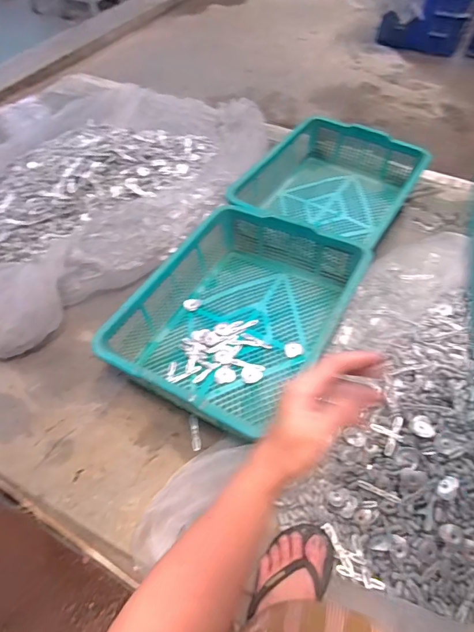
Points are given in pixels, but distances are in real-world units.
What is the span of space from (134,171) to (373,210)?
0.67 meters

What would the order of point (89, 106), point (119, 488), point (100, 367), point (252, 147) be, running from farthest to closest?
point (89, 106)
point (252, 147)
point (100, 367)
point (119, 488)

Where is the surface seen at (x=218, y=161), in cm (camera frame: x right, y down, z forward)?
(-5.5, -46.8, 121.7)

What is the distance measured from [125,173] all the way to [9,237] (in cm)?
33.1

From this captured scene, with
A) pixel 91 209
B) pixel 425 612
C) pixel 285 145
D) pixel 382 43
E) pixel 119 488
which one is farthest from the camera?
pixel 382 43

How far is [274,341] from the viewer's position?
0.84 m

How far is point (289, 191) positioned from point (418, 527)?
88.1 centimetres

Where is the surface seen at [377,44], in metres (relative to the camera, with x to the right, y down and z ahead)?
(0.752, -1.454, 2.157)

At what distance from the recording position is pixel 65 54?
6.347 feet

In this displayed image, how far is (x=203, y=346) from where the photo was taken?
825 millimetres

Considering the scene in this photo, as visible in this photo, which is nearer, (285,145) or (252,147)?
(285,145)

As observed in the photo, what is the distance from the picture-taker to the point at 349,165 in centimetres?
122.7

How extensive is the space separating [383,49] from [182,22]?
109.3 centimetres

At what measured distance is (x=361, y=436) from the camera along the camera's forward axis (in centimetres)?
69.0

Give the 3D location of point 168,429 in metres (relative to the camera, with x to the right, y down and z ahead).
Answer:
(-0.126, 0.210, 0.741)

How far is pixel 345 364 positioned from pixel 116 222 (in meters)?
0.83

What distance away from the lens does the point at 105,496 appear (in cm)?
66.8

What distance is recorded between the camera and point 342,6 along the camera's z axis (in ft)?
7.62

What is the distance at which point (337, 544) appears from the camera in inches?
24.40

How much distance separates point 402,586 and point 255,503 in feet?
1.40

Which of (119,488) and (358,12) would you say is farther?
(358,12)

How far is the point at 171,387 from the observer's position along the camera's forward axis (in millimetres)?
653

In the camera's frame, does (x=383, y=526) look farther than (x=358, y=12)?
No
